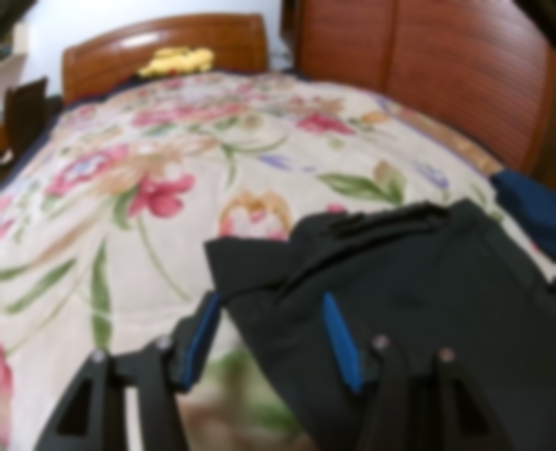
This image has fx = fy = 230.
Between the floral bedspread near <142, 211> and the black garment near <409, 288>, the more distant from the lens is the floral bedspread.
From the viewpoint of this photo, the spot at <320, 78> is 116 cm away.
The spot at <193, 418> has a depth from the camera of 10 cm.
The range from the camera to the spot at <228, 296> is 15 cm.
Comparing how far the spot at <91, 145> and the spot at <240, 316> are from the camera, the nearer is the spot at <240, 316>.
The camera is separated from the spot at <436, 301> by 12 cm.
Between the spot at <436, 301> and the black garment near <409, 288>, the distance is 2 cm.
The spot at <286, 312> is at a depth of 13 cm.
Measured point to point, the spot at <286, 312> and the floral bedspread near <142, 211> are 21 cm apart.
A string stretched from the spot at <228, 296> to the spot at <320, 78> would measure 139 cm.
